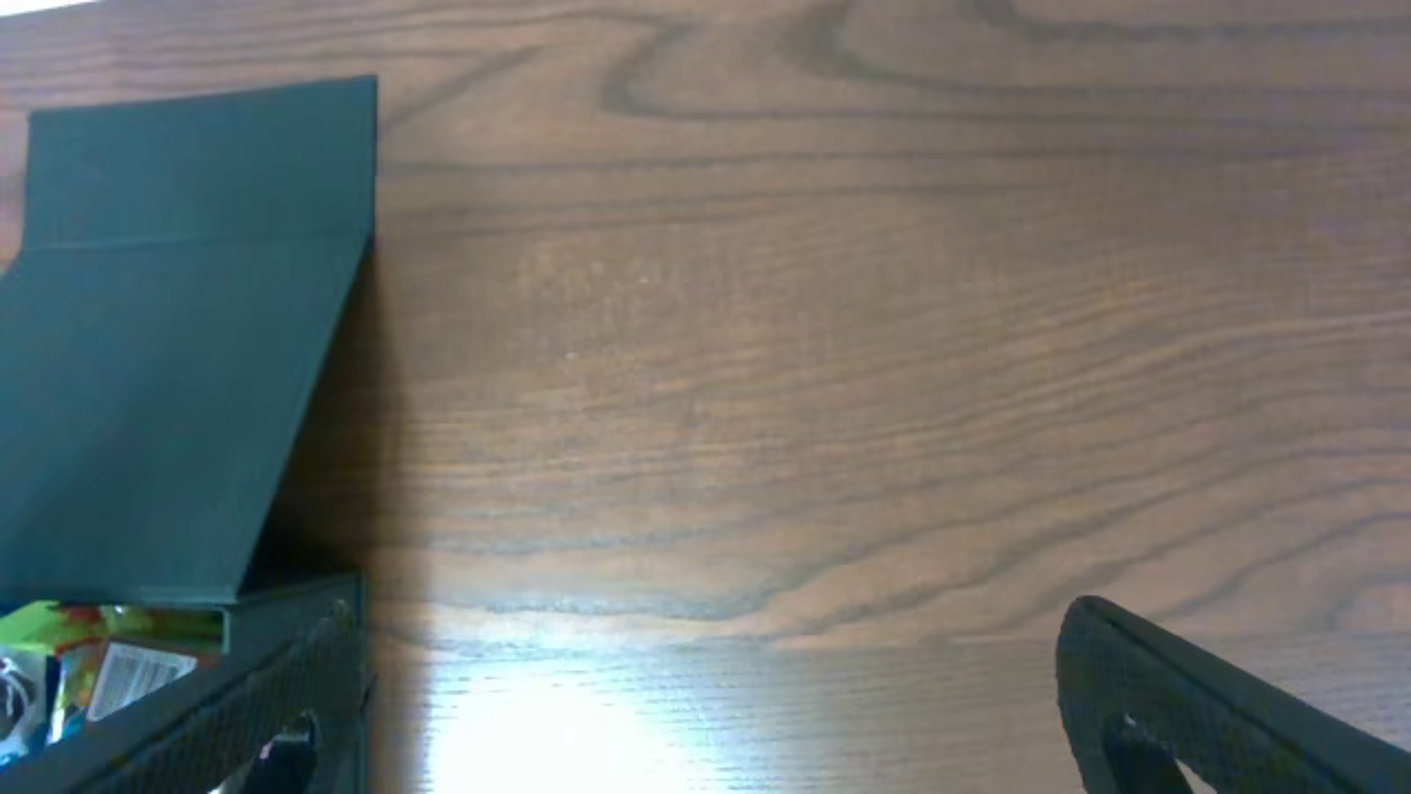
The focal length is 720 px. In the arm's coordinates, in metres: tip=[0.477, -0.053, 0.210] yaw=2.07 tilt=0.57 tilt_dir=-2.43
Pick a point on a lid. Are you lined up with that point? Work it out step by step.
Lid: pixel (179, 279)
Spot straight below the gripper: (767, 536)
Error right in the image: about -0.286 m
Error up in the image: about 0.119 m
Image right, in the arm's axes = (cos(yaw), sin(yaw)) = (cos(2.07), sin(2.07)) = (-0.479, 0.878)
Image up, in the arm's axes = (-sin(yaw), cos(yaw)) = (-0.878, -0.479)
Move = error right * image right + error up * image up = -0.286 * (-0.479, 0.878) + 0.119 * (-0.878, -0.479) = (0.033, -0.308) m
Target = tip + move = (0.477, -0.053) + (0.033, -0.308) = (0.510, -0.361) m
Distance to move = sqrt(0.033^2 + (-0.308)^2) = 0.310 m
Lined up (within 0.02 m)? 0.310 >= 0.02, so no
